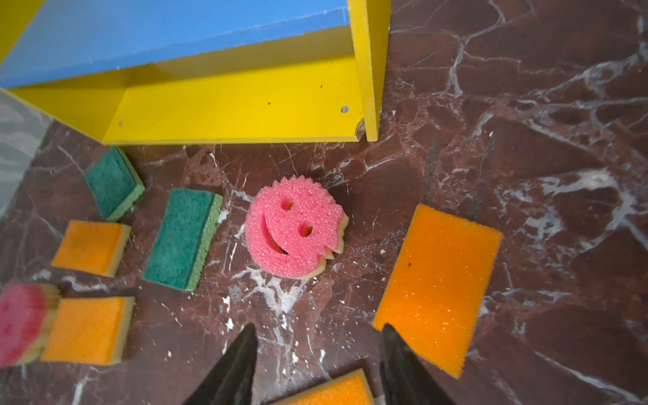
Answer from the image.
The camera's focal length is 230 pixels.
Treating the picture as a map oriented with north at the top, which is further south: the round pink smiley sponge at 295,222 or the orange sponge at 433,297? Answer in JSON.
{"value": "the orange sponge"}
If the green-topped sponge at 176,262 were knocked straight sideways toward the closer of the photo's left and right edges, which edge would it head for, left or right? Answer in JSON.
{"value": "left"}
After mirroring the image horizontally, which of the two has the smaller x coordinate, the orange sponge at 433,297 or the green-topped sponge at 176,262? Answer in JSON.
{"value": "the orange sponge"}
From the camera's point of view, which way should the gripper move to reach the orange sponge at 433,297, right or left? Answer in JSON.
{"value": "right"}
